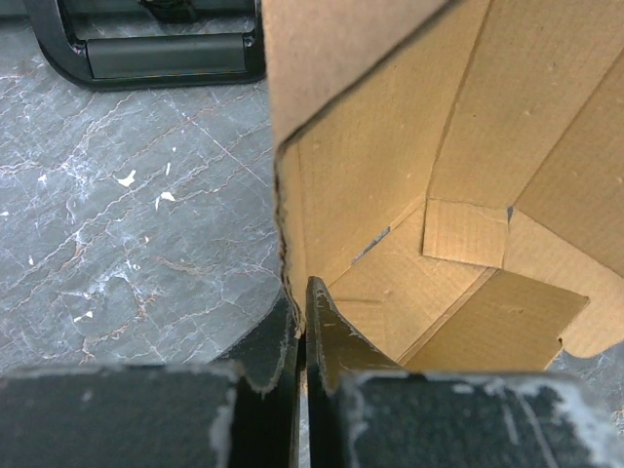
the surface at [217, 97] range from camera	26 centimetres
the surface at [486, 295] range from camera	21 centimetres
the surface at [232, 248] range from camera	22 centimetres
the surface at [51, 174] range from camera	23 centimetres
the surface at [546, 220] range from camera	22 centimetres
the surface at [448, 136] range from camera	18 centimetres
